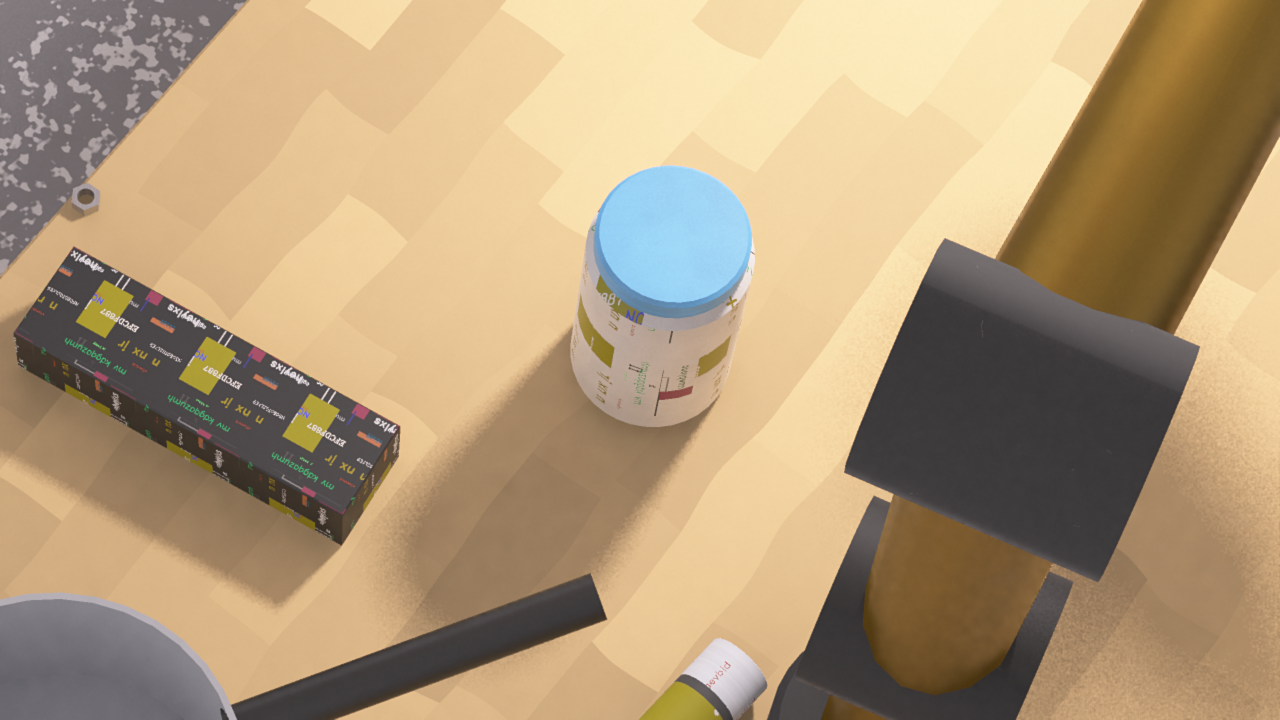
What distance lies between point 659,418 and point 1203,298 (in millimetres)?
280

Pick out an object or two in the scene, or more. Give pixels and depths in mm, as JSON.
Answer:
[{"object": "battery", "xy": [711, 687], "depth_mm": 1891}, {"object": "box", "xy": [207, 395], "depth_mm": 1923}]

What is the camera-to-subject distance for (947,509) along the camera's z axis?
1.371 meters

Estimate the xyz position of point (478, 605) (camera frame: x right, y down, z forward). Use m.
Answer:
(-0.075, 0.114, 1.934)

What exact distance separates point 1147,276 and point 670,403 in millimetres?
585

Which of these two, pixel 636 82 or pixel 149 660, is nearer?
pixel 149 660

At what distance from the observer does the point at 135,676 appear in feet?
6.189

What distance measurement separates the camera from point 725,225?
1868mm

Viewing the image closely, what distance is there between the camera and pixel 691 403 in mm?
1954

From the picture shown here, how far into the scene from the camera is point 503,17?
6.753 feet

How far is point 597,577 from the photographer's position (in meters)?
1.944

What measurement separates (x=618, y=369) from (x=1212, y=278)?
0.313 metres

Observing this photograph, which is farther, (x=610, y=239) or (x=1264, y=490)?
(x=1264, y=490)

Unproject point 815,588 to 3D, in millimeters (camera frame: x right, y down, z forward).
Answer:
(82, 107, 1950)

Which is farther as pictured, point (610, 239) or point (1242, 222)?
point (1242, 222)

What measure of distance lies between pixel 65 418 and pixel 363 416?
14.6cm

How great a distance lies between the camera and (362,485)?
1.912m

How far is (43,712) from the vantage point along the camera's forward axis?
1893 millimetres
